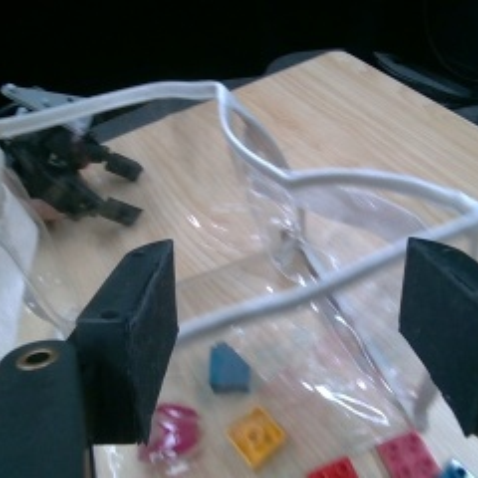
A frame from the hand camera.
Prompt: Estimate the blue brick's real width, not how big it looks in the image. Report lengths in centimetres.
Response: 3.0

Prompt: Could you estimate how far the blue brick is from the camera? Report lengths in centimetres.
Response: 32.1

